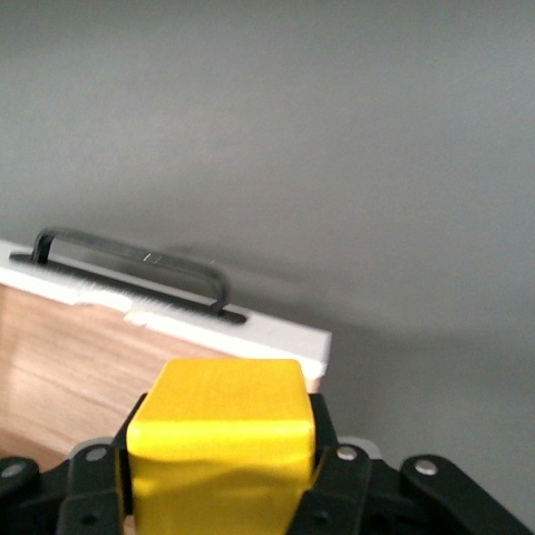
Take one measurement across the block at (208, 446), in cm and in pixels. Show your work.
True span ≈ 4.9 cm
Endpoints: (126, 446), (314, 446)
Apparent span = 314 - 126 = 188 px
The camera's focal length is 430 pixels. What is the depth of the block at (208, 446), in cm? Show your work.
Depth = focal length × true span / apparent span = 430 × 4.9 / 188 = 11.2 cm
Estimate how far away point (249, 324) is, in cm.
33.2
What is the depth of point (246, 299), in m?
0.468
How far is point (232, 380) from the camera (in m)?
0.136
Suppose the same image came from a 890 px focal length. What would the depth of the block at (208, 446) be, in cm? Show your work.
Depth = focal length × true span / apparent span = 890 × 4.9 / 188 = 23.2 cm
